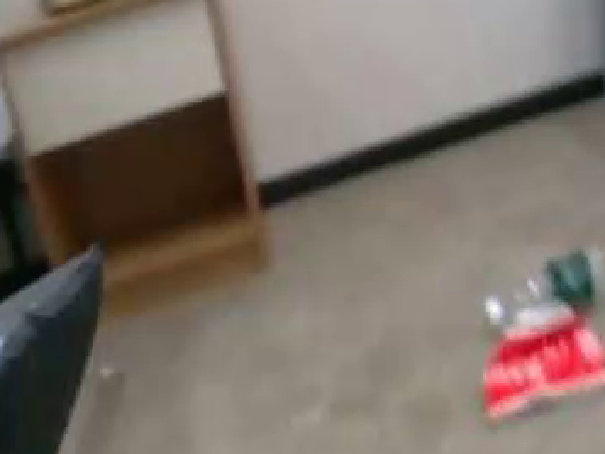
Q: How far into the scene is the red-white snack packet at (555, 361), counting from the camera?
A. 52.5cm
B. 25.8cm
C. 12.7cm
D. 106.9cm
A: D
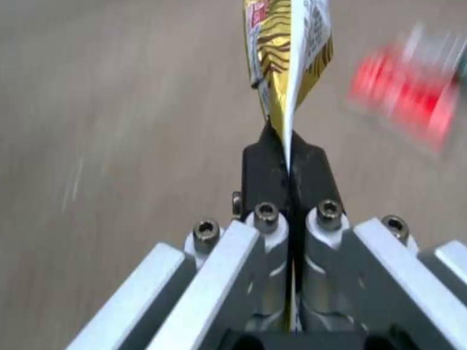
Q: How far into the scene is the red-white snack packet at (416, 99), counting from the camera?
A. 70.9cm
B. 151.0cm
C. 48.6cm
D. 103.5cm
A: C
